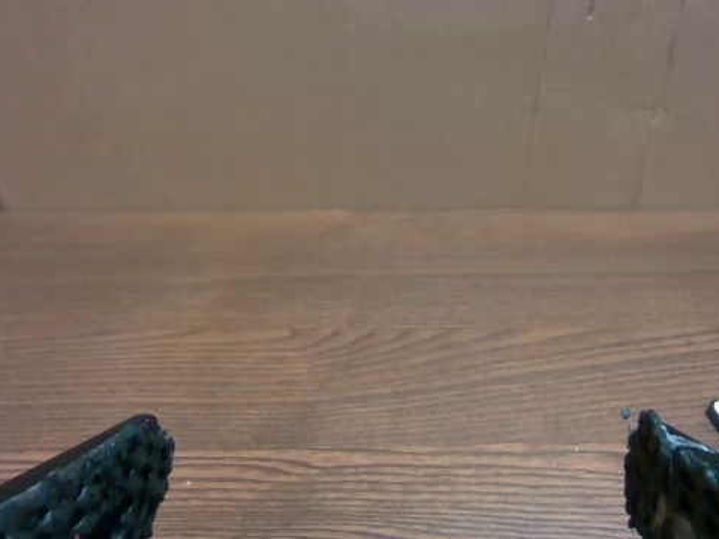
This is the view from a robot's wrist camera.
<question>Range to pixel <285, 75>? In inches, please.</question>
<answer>22.2 in</answer>
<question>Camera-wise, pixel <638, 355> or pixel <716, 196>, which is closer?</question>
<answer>pixel <638, 355></answer>
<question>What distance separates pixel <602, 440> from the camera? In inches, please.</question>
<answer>11.6 in</answer>
